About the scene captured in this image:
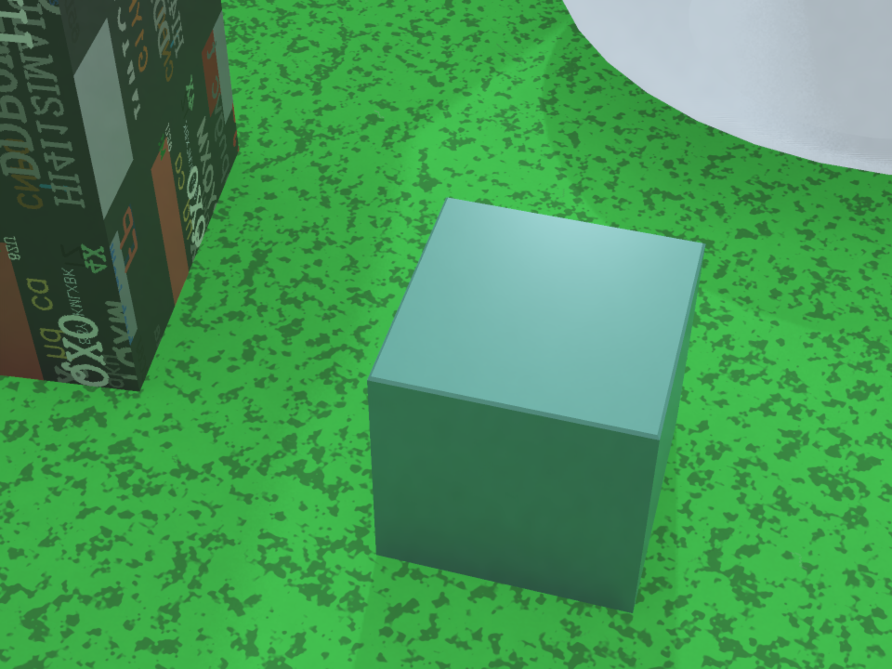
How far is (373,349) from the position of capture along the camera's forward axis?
1.118 feet

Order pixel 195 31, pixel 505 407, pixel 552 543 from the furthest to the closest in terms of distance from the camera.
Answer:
pixel 195 31 > pixel 552 543 > pixel 505 407

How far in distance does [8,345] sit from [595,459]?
138mm

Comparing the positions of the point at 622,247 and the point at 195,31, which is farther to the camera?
the point at 195,31

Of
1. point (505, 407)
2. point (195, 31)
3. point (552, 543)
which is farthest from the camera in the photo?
point (195, 31)

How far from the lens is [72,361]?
327mm

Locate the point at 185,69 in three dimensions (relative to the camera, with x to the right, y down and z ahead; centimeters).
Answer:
(-5.8, -6.0, 33.7)

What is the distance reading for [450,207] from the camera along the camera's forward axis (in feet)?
0.970

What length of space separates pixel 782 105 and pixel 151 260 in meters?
0.175

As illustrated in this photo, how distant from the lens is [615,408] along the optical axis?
0.258m

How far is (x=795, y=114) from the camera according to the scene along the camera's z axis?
397 mm

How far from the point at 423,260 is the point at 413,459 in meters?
0.038

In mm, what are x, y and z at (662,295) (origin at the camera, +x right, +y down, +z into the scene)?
(40, -7, 278)

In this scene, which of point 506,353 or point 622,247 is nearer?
point 506,353

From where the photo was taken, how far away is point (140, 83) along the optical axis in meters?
0.308

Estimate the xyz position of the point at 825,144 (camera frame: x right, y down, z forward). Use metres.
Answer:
(0.095, -0.047, 0.374)

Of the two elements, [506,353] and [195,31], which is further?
[195,31]

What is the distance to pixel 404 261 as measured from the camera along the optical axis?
0.362 metres

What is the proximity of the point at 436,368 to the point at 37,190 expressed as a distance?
0.293ft

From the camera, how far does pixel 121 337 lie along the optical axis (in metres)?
0.319

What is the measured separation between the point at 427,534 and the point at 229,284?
96mm

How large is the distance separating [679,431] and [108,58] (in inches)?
5.56

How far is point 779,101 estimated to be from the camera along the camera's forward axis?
401mm
